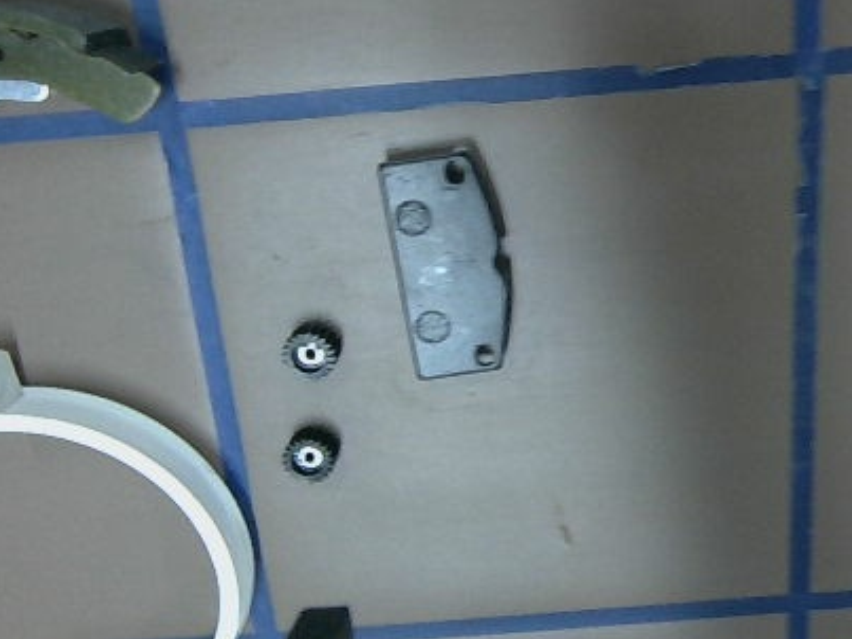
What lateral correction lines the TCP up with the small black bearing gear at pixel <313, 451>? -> 12.7 centimeters to the left
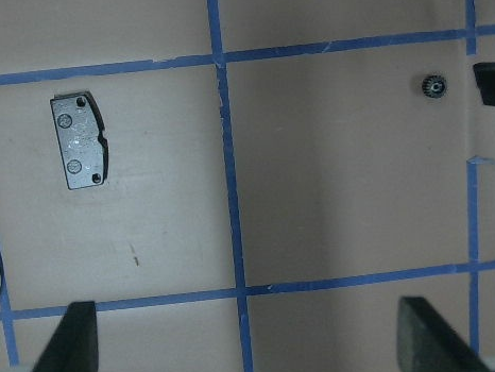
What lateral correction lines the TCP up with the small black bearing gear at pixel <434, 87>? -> 20.7 centimeters to the right
